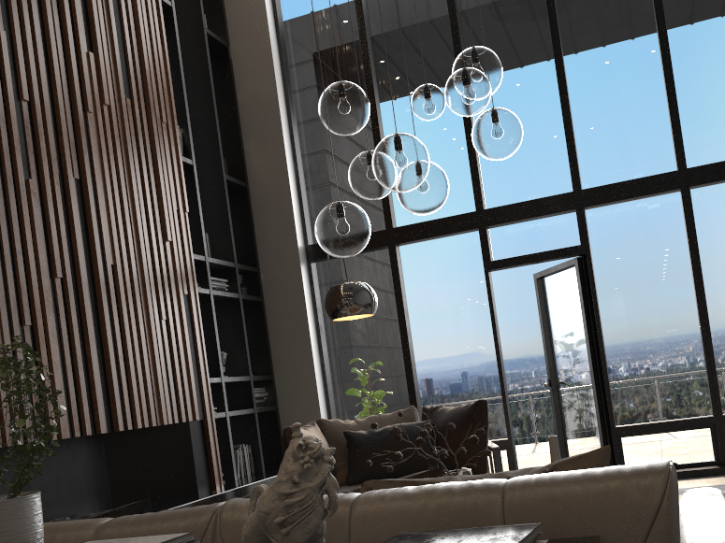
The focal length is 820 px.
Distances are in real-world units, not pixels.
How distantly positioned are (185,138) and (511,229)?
291cm

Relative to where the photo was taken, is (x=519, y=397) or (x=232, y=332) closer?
(x=232, y=332)

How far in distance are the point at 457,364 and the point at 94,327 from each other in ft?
11.3

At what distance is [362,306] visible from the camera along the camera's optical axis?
4.81 metres

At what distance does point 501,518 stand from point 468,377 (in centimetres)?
589

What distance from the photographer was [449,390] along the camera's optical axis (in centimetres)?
742

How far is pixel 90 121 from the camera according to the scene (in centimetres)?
557

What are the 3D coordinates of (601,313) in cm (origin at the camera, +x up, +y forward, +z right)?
(-36, 704, 207)

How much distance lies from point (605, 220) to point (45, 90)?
4493mm

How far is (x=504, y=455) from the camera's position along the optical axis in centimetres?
716

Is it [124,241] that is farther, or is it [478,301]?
[478,301]

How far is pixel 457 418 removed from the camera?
550 cm

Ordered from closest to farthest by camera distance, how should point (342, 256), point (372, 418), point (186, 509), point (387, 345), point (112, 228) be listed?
point (186, 509) → point (342, 256) → point (112, 228) → point (372, 418) → point (387, 345)

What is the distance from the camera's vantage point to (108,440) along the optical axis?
18.8 feet

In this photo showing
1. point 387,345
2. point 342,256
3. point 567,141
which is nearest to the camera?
point 342,256

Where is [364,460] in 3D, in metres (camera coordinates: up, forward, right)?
(-1.31, 5.57, 0.01)

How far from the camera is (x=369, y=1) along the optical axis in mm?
8064

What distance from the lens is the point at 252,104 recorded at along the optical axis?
26.5 feet

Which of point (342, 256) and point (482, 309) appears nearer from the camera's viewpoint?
point (342, 256)

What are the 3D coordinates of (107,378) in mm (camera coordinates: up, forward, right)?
(-677, 5185, -1615)

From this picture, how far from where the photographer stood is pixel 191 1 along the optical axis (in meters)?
7.84

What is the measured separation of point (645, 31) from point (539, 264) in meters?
17.8

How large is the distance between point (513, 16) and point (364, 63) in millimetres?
1399
